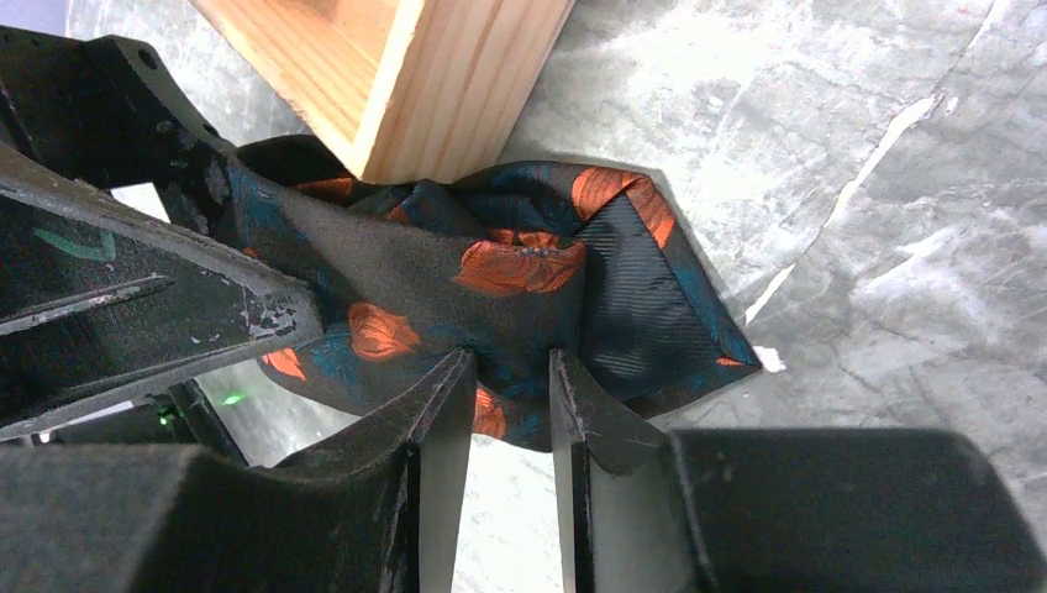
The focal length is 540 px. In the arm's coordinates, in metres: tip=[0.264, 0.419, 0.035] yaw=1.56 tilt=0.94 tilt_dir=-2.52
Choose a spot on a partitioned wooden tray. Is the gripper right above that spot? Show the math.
Partitioned wooden tray: at (405, 74)
Where the gripper would land: (512, 361)
Error right in the picture: about -0.008 m
Error up in the picture: about 0.072 m
Picture right, in the arm's axes = (cos(yaw), sin(yaw)) = (cos(1.56), sin(1.56)) = (0.011, 1.000)
Picture up, in the arm's axes = (-sin(yaw), cos(yaw)) = (-1.000, 0.011)
Move = error right * picture right + error up * picture up = -0.008 * (0.011, 1.000) + 0.072 * (-1.000, 0.011) = (-0.072, -0.007) m
New position = tip + move = (0.264, 0.419) + (-0.072, -0.007) = (0.192, 0.412) m
Distance to move = sqrt((-0.072)^2 + (-0.007)^2) = 0.072 m
Lined up (within 0.02 m)? 0.072 >= 0.02, so no
